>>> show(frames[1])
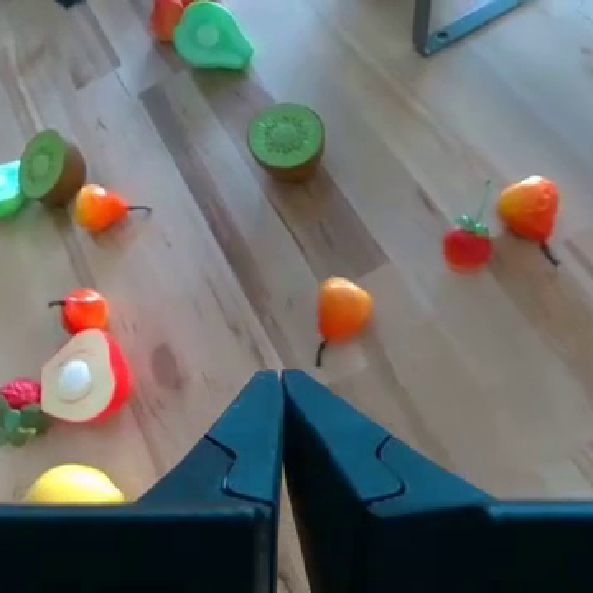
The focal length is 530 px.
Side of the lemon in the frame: left.
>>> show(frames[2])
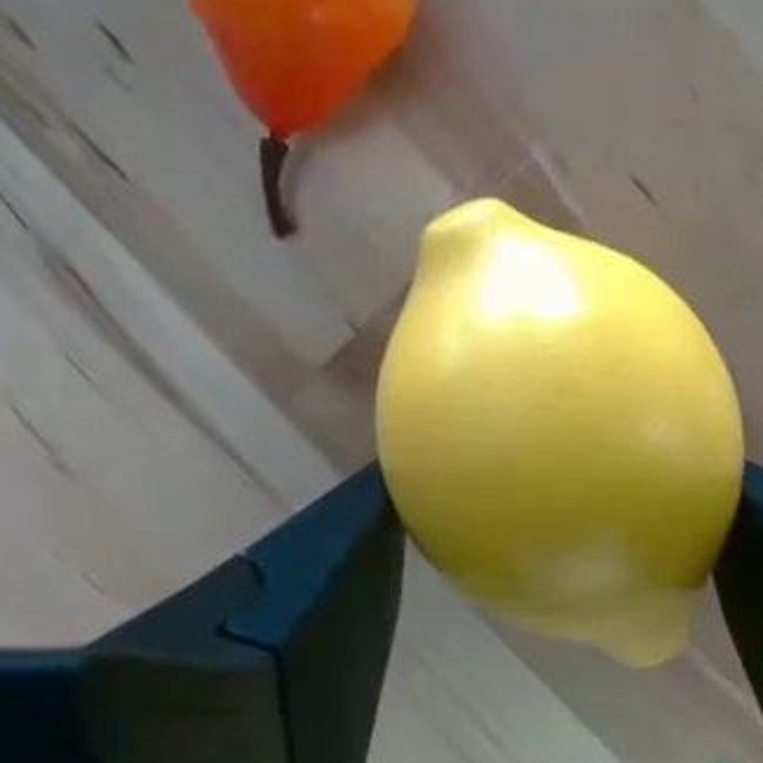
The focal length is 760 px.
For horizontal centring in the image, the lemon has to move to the left.
